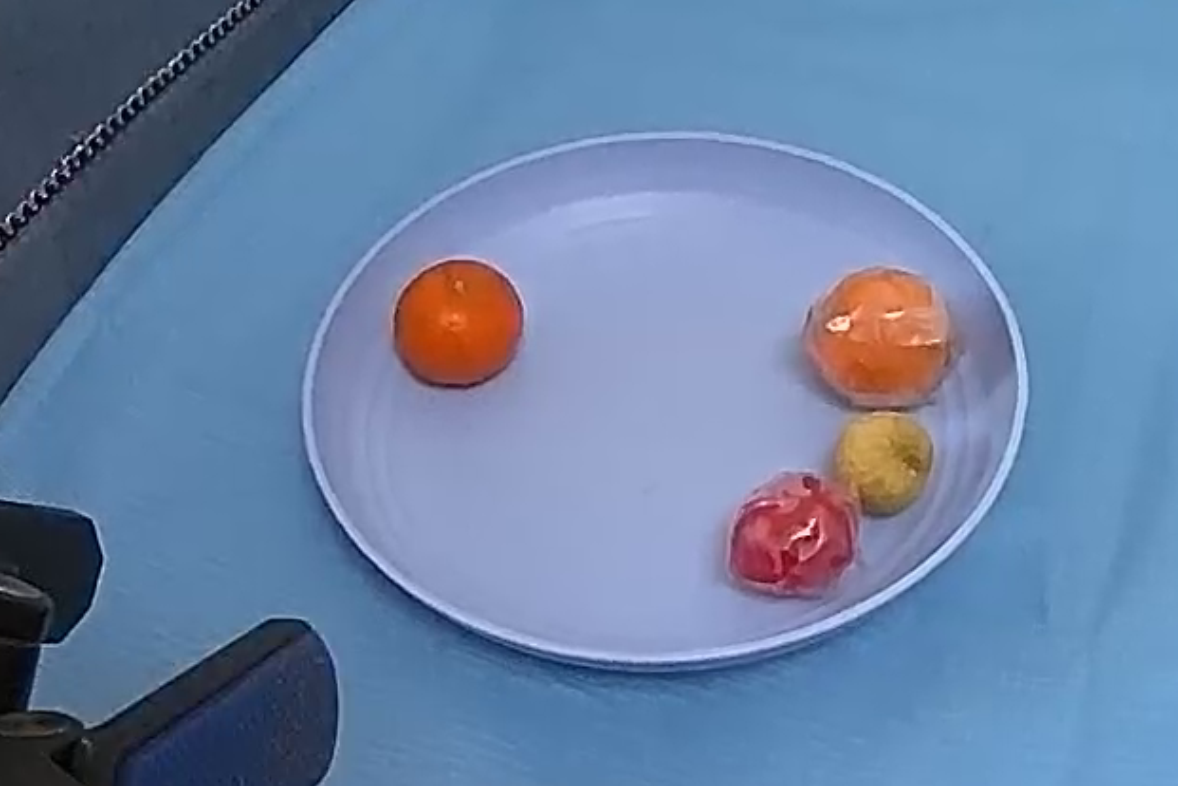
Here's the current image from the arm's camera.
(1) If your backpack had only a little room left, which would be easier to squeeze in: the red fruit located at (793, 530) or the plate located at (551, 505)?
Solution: The red fruit.
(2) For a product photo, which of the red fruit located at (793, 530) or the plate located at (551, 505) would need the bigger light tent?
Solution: The plate.
